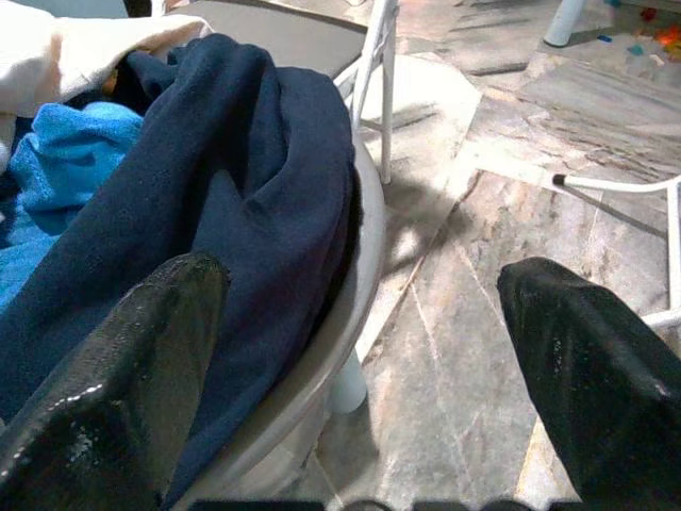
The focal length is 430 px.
Identify the one closer to the camera: pixel [162, 319] or pixel [503, 186]. Use a full sentence. -> When pixel [162, 319] and pixel [503, 186] are compared by distance to the camera, the closer is pixel [162, 319].
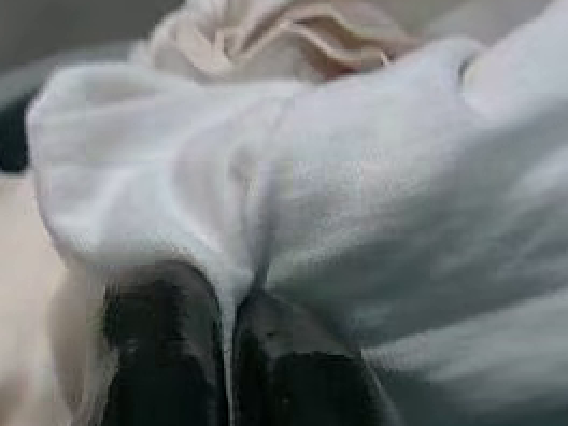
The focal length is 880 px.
Identify the one closer to the camera: pixel [5, 349] or pixel [233, 177]. Use a full sentence. -> When pixel [5, 349] and pixel [233, 177] are compared by distance to the camera, the closer is pixel [233, 177].
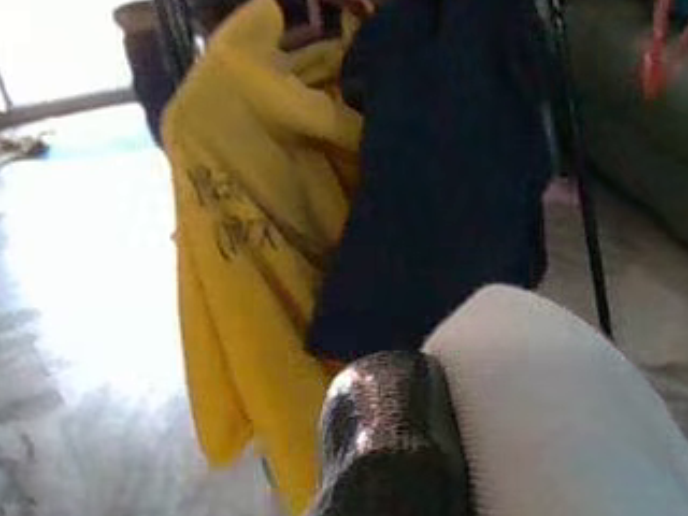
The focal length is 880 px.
Identify the one closer to the camera: pixel [336, 244] or pixel [362, 388]. Use a full sentence. -> When pixel [336, 244] and pixel [362, 388] are compared by distance to the camera, the closer is pixel [362, 388].
